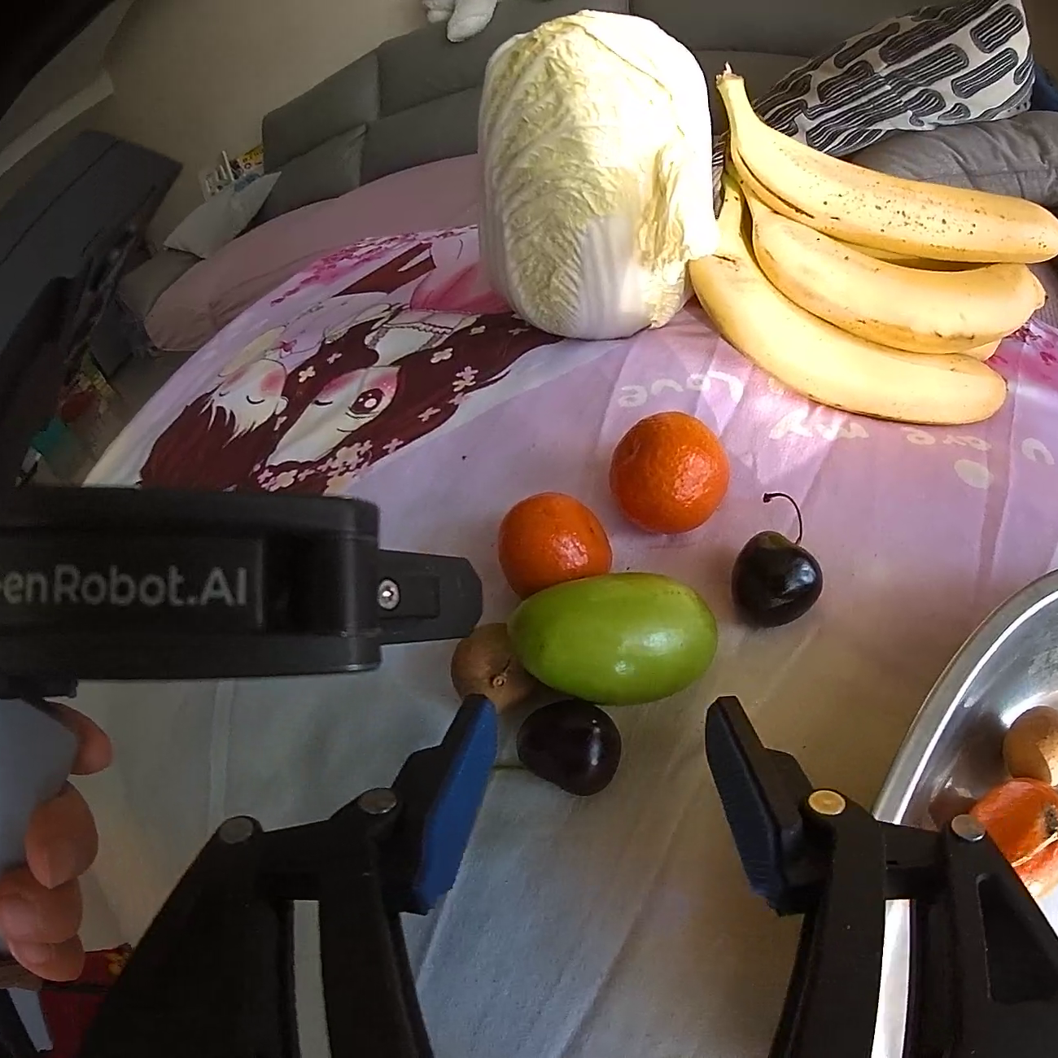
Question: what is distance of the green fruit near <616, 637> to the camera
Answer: Around 4.8 inches.

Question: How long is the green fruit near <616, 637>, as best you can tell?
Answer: Around 2.1 inches.

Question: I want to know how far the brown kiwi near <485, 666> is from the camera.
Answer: Around 5.2 inches.

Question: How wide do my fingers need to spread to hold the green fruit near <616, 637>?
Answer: Around 1.3 inches.

